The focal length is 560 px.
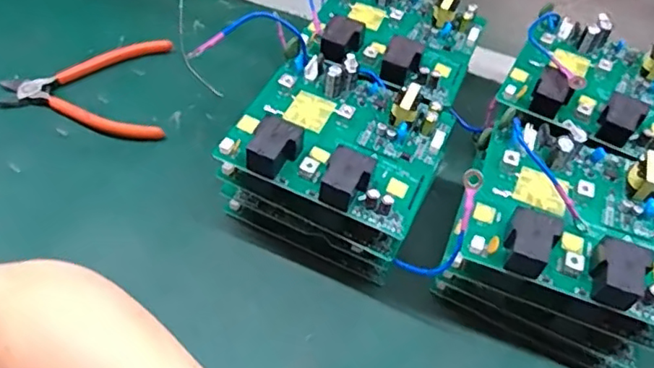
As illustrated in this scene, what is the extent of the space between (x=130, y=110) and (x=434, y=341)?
30.9cm

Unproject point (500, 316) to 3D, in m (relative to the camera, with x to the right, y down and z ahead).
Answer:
(0.113, 0.085, 0.366)

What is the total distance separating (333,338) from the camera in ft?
1.235

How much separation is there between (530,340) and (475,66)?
28.0cm

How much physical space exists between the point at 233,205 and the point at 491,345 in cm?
20.5

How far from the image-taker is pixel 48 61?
497mm

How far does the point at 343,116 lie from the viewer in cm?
38.0

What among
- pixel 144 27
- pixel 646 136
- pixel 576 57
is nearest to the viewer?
pixel 646 136

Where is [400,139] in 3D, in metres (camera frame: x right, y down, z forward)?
(0.050, -0.031, 0.375)

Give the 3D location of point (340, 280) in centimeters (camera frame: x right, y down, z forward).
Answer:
(1.0, 6.7, 39.5)

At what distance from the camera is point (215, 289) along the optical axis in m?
0.388

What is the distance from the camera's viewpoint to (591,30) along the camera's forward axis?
0.429m

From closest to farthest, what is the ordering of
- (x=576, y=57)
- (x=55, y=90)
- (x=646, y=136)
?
(x=646, y=136) < (x=576, y=57) < (x=55, y=90)

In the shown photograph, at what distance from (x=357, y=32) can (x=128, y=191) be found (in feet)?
0.700

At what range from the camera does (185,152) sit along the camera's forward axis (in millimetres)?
457

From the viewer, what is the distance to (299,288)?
1.275ft

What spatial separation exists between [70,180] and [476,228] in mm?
304

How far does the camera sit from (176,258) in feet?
1.310

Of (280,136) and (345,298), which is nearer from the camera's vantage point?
(280,136)

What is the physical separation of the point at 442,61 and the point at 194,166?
0.213 m

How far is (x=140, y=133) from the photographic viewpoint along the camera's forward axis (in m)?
0.454

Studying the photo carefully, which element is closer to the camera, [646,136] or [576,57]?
[646,136]

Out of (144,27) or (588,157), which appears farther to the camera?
(144,27)
